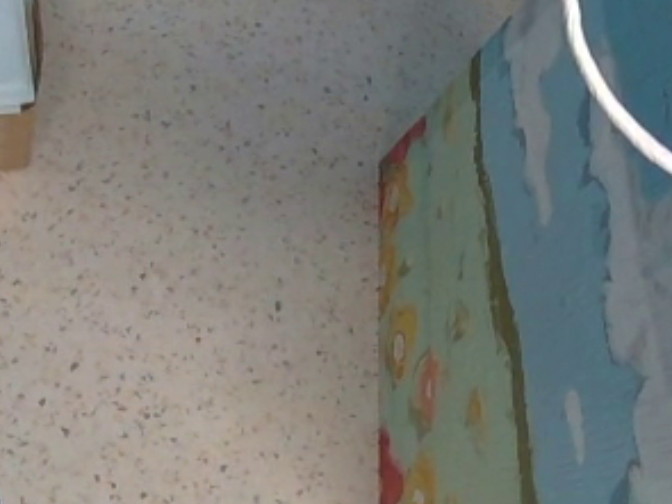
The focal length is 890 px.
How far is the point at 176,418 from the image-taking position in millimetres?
401

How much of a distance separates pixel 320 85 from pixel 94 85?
11.7 centimetres

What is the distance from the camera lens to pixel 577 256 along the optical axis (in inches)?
10.71

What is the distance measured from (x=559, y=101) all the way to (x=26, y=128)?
8.67 inches

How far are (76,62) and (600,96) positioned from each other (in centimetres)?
33.4

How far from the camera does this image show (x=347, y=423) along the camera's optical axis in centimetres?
42.6

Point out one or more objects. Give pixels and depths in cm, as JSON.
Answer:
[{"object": "bag", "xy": [657, 304], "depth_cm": 23.2}]

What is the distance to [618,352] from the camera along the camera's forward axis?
24.7cm

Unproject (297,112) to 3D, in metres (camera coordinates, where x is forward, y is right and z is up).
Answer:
(0.470, -0.020, 0.074)

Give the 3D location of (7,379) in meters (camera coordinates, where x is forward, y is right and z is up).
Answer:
(0.385, -0.135, -0.052)

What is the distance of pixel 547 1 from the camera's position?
30.7 centimetres

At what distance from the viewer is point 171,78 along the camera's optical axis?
453mm

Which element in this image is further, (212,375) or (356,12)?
(356,12)

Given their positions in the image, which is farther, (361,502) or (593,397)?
(361,502)

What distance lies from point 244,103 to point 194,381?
0.145 metres

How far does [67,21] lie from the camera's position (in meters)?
0.444

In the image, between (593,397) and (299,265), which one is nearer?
(593,397)

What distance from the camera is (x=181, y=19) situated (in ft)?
1.526
